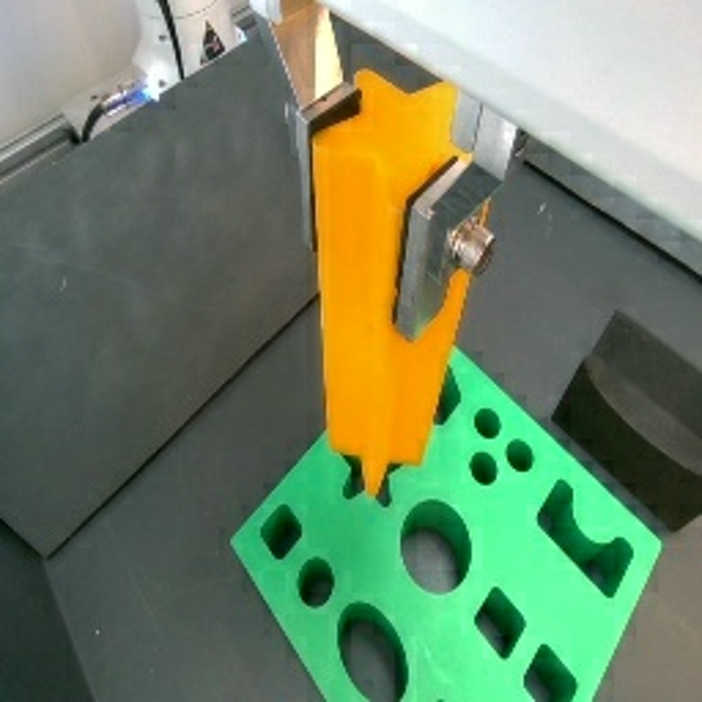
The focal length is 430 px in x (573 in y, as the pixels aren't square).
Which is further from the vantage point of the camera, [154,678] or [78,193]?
[78,193]

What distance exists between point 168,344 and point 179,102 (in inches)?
6.76

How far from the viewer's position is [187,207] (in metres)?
0.412

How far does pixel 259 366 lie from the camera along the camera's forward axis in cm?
46.1

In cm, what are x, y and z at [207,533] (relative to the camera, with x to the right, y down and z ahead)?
(-12.2, 12.1, 38.5)

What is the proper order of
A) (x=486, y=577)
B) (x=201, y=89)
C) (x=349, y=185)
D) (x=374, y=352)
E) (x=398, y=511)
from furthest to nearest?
(x=201, y=89)
(x=398, y=511)
(x=486, y=577)
(x=374, y=352)
(x=349, y=185)

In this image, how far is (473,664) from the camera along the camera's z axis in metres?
0.287

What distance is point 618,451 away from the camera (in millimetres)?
370

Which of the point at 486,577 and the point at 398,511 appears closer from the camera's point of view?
the point at 486,577

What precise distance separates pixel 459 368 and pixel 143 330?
29.3cm

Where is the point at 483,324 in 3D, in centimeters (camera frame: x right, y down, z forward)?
(15.5, -2.4, 47.1)

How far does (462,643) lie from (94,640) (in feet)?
0.960

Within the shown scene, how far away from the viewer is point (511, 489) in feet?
1.111

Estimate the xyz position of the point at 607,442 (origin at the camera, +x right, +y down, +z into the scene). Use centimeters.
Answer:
(23.4, 5.9, 37.6)

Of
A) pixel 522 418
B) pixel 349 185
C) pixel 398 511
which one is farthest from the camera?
pixel 522 418

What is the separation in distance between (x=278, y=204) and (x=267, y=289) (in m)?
0.069

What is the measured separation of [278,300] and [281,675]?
27.0cm

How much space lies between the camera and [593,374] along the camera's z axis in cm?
36.0

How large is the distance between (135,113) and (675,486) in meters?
0.520

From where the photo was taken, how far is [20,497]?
359 mm

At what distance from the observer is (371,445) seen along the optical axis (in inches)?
8.14

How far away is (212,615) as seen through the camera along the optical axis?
13.94 inches

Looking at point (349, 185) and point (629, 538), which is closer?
point (349, 185)
